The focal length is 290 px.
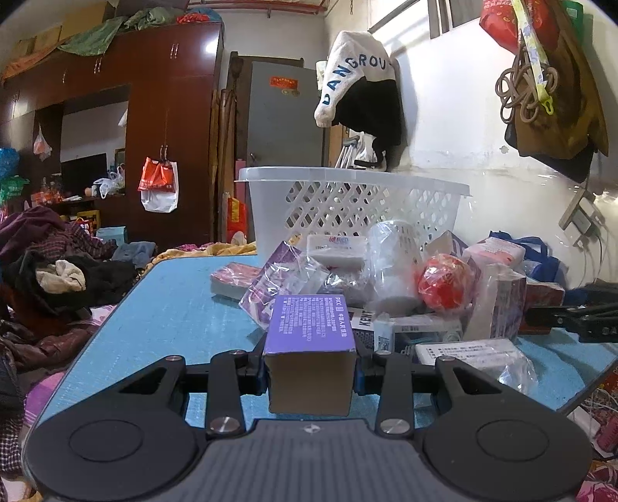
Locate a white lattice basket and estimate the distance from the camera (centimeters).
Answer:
(347,201), 28.5 centimeters

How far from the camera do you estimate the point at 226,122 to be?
7.826ft

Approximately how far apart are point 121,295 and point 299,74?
2590 millimetres

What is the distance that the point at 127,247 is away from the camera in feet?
4.182

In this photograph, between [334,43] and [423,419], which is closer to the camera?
[423,419]

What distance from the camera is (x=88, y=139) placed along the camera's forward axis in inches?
82.26

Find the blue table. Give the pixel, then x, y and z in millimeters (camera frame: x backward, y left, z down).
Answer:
(166, 320), at (-235, 128, 42)

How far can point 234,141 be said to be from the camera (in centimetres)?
248.8

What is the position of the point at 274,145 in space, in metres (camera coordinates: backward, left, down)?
(-2.550, 0.328, -1.239)

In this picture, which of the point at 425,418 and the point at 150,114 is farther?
the point at 150,114

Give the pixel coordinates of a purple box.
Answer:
[311,328]

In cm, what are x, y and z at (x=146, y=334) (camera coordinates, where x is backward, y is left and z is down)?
(-21.1, 13.6, 5.0)

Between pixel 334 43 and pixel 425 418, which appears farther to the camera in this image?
pixel 334 43

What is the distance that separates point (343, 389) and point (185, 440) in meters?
0.071

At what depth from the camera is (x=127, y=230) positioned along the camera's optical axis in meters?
2.142

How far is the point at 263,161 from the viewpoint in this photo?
2.579 metres

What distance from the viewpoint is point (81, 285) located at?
665mm

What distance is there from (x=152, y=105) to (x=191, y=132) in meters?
0.465

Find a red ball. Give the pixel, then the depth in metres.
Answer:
(443, 285), 0.183 metres

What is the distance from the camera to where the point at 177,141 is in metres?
2.042

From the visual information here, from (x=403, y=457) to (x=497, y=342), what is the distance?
12.4cm
